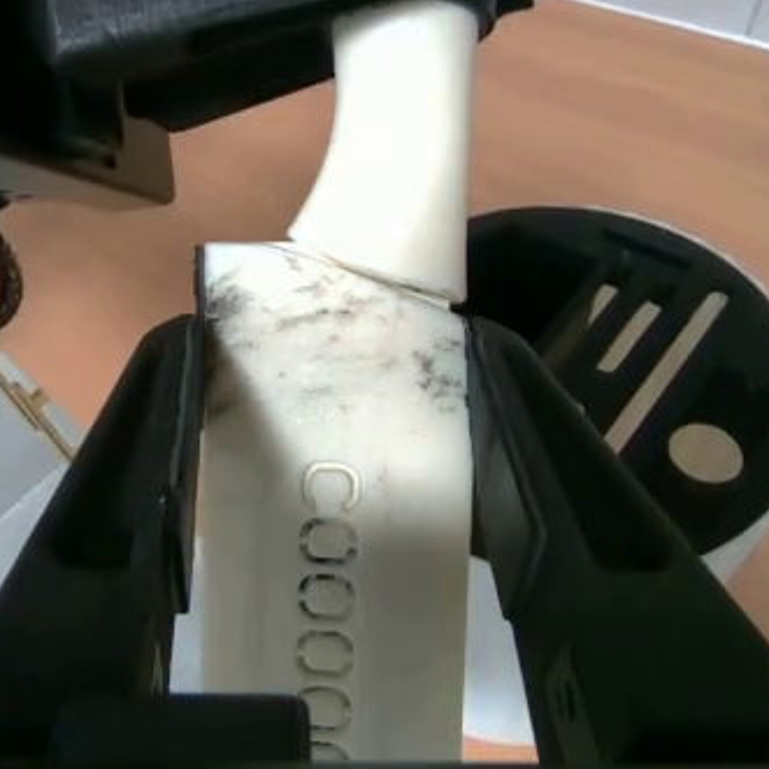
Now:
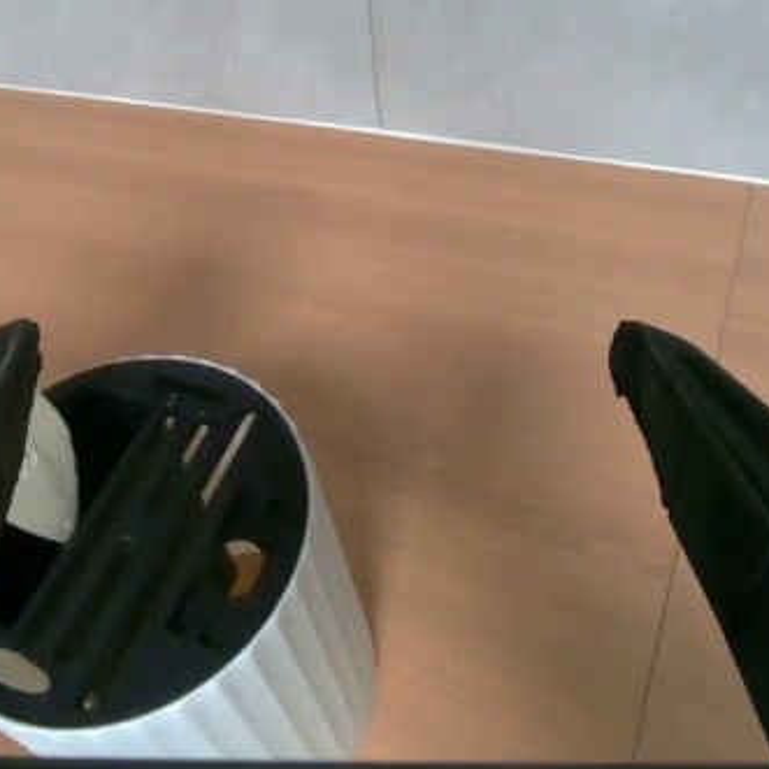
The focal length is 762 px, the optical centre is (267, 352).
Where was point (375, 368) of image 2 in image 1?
hidden
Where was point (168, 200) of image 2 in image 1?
[482, 78]
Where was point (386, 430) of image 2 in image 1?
hidden
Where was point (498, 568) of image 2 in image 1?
out of view
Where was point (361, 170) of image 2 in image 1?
[716, 80]
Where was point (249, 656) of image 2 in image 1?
[732, 554]
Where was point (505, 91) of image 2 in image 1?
out of view
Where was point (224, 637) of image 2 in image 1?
[700, 526]
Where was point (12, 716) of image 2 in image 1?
hidden
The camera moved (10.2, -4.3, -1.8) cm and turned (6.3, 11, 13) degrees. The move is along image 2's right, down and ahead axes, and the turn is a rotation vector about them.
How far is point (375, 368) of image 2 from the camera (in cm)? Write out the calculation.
Same point in image 1: hidden, so can't triangulate
Depth ≈ 55.2 cm
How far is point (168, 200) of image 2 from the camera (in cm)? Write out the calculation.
Same point in image 1: (482, 78)
Lens distortion: small
Without the rotation = (482, 78) rotated by (-6.3, -11, -13) degrees = (274, 152)
Parallax in x = 274 - 168 = 106 px
Pixels from centre = 274 - 267 = 7 px
Depth = (focal length · move right - pixels from centre · move ahead) / parallax = (762 · 10.2 - 7 · (-1.8)) / 106 = (7772.4 - (-12.6)) / 106 = 7785 / 106 = 73.4 cm
